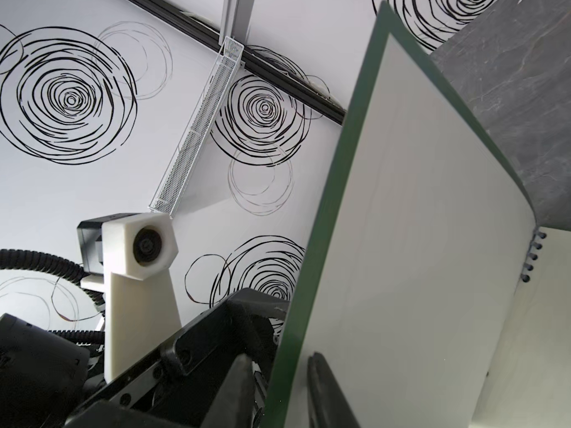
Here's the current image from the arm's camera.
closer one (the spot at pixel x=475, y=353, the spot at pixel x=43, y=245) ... The spot at pixel x=475, y=353.
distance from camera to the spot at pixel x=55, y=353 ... 7 inches.
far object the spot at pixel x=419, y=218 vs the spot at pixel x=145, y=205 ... The spot at pixel x=145, y=205.
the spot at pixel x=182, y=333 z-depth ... 7 inches.
